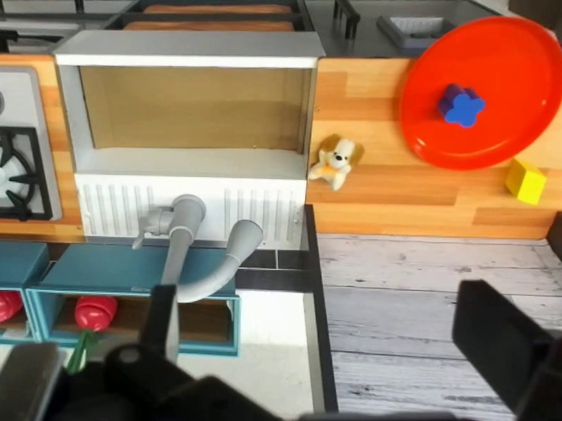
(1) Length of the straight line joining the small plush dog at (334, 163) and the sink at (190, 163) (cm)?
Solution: 21.3 cm
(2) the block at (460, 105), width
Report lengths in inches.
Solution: 1.8 in
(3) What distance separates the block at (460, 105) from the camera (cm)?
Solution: 59.9 cm
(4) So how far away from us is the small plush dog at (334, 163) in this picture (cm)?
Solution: 67.1 cm
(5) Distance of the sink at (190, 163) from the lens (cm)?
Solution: 75.2 cm
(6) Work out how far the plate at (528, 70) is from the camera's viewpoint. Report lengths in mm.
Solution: 593 mm
